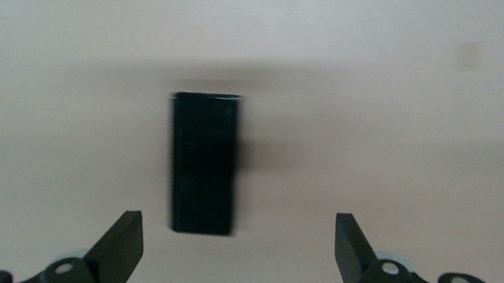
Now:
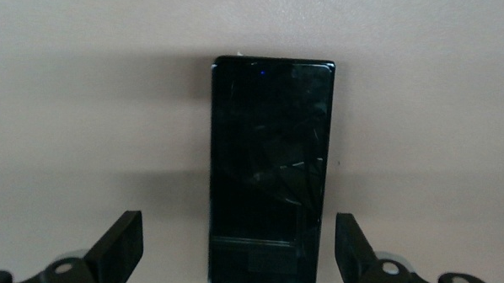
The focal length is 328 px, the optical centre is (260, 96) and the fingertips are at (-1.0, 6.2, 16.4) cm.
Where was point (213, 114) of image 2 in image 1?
[175, 131]
